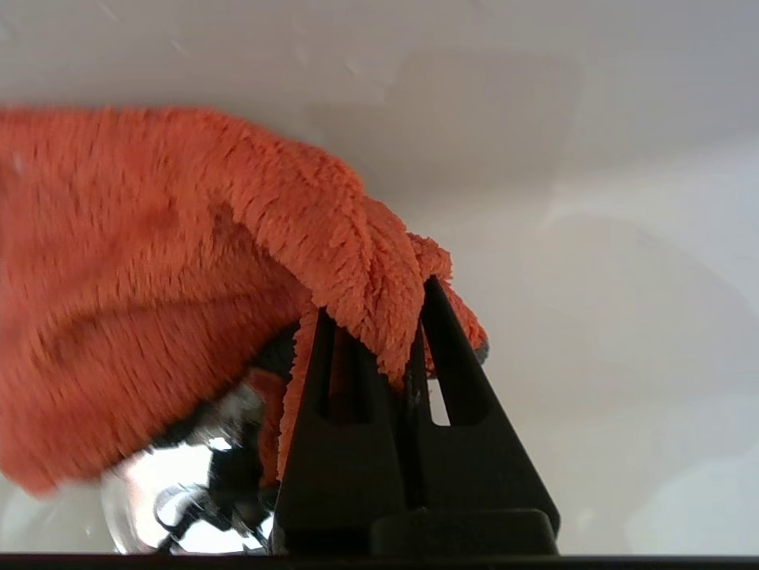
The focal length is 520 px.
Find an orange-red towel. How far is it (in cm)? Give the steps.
Position in the image: (106, 208)
Endpoints: (148, 109), (184, 417)
Span in pixels = sqrt((184 - 148)^2 + (417 - 109)^2) = 310 px
True span: about 8.7 cm
Depth = focal length * true span / span in pixels = 520 * 8.7 / 310 = 14.6 cm
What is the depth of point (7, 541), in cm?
16.8
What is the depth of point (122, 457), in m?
0.152
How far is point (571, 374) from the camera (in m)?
0.186
